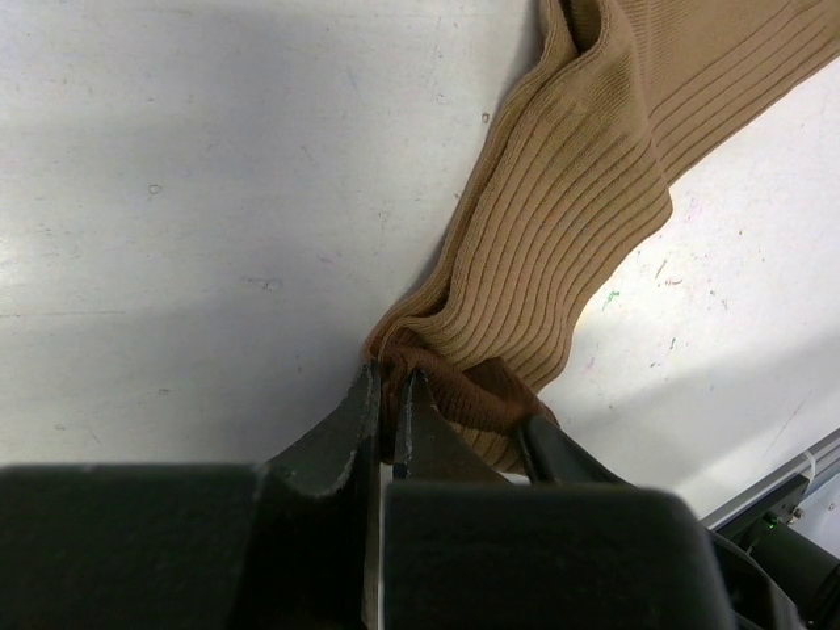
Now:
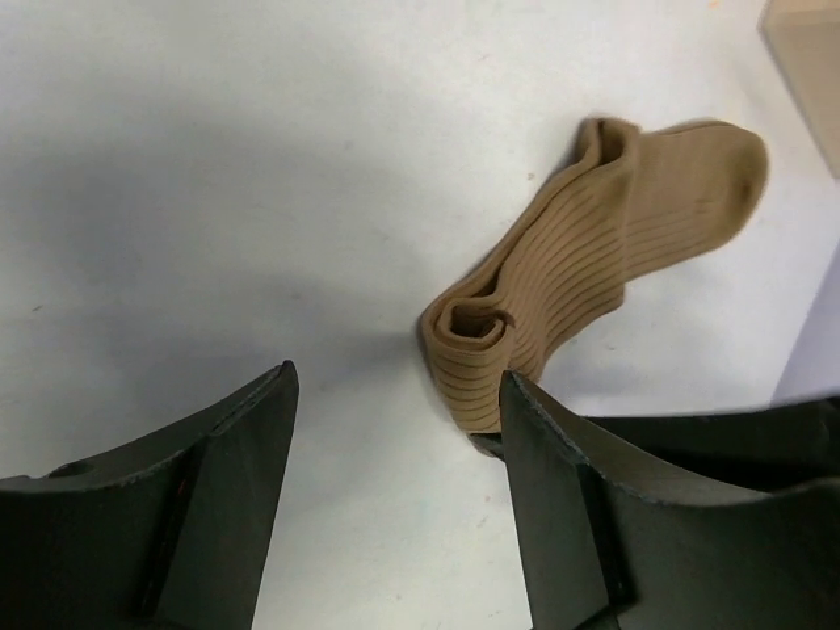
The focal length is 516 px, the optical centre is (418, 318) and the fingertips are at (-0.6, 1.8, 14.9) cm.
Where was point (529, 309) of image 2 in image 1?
[516, 289]
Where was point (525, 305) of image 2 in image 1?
[506, 289]
